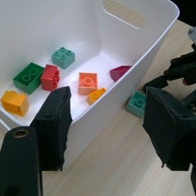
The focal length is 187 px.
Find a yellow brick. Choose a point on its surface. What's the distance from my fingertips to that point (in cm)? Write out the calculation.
Where the fingertips would meet: pixel (108, 105), depth ~ 11.4 cm
Yellow brick: pixel (15, 102), depth ~ 26.5 cm
Forward = object depth - fingertip depth = 26.5 - 11.4 = 15.1 cm
Right of the fingertips ~ -12.0 cm
Down from the fingertips ~ 0.6 cm
Straight-line distance = sqrt(forward**2 + right**2 + down**2) = sqrt(15.1**2 + (-12.0)**2 + 0.6**2) = 19.3 cm
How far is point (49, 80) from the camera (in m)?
0.30
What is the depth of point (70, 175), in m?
0.25
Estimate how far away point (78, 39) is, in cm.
38.6
